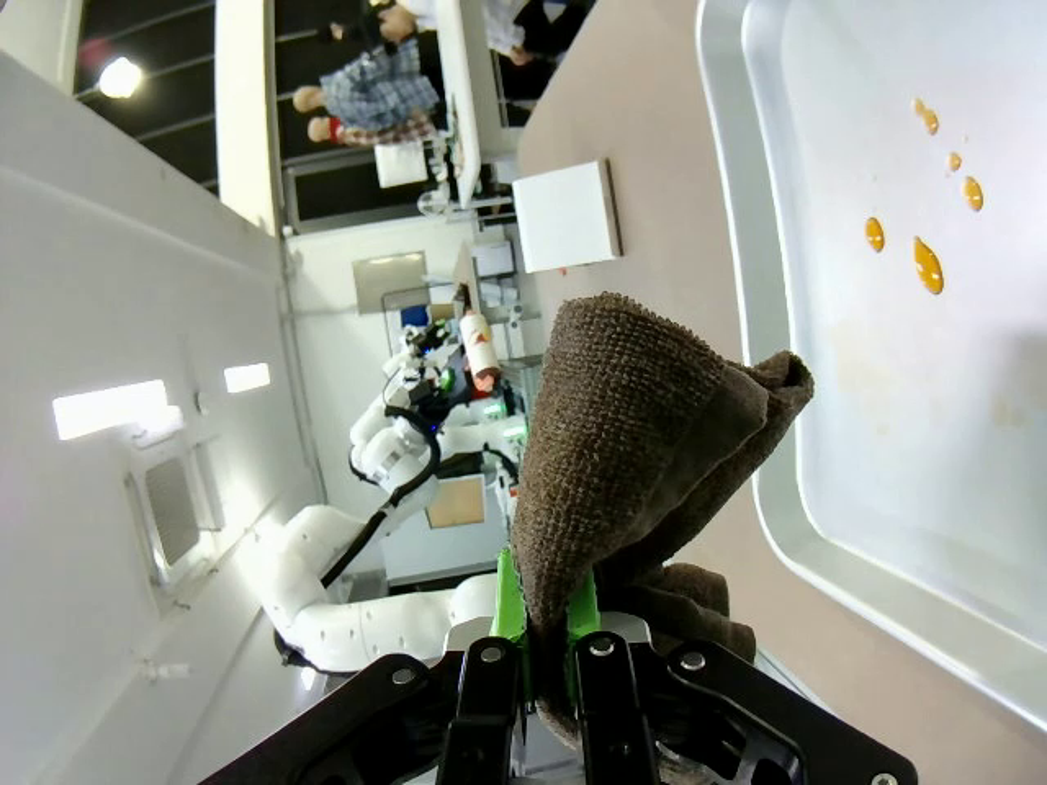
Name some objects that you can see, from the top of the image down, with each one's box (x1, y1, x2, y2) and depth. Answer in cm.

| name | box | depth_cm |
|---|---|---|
| white tray | [697, 0, 1047, 729] | 22.7 |
| white box | [373, 141, 429, 188] | 521.0 |
| white box | [514, 159, 622, 273] | 62.6 |
| orange liquid droplet | [964, 177, 983, 211] | 17.9 |
| orange liquid droplet | [865, 218, 885, 252] | 24.5 |
| orange liquid droplet | [913, 237, 944, 294] | 21.5 |

